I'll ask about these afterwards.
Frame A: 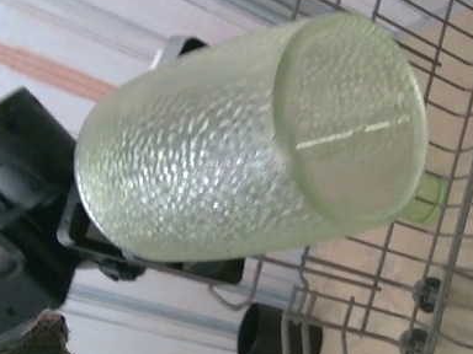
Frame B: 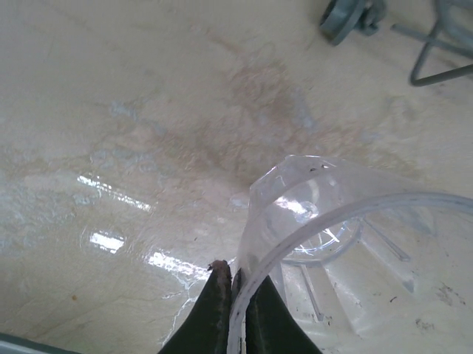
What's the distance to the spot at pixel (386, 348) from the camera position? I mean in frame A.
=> About 526 millimetres.
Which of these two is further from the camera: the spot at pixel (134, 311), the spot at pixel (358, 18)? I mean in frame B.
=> The spot at pixel (134, 311).
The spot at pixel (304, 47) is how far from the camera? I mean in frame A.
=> About 118 millimetres.
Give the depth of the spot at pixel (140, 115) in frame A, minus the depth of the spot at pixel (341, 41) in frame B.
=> -37 millimetres.
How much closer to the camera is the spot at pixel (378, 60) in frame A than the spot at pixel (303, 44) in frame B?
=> 73 millimetres.
